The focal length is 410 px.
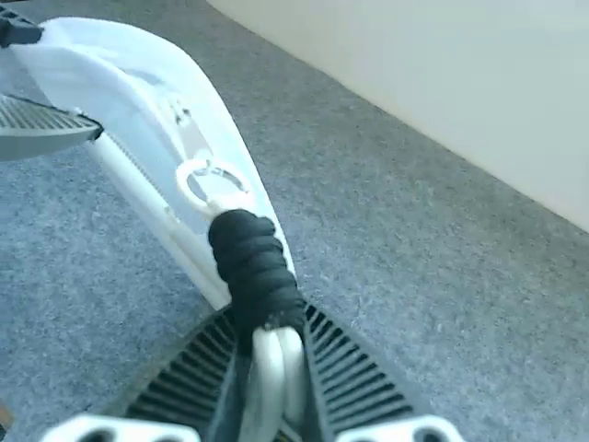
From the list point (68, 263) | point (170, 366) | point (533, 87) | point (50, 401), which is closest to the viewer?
point (170, 366)

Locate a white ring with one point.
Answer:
(213, 179)

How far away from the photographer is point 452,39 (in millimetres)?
470

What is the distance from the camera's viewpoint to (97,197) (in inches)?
14.27

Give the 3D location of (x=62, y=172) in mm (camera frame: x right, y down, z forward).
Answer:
(-219, -43, 372)

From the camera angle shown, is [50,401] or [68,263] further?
[68,263]

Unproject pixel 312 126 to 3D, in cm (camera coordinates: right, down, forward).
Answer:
(0.6, -11.4, 50.3)

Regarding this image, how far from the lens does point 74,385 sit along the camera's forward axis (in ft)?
0.861

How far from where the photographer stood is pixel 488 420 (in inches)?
12.11

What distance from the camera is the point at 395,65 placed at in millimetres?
530

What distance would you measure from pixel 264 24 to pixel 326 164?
0.992 feet

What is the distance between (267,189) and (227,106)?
0.139 metres

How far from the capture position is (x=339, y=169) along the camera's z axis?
460 mm

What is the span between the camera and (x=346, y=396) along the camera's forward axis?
8.6 cm

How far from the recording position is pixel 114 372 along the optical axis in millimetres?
273

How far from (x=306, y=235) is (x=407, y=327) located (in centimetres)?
12.0

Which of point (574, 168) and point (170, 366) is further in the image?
point (574, 168)

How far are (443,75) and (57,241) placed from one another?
1.441ft
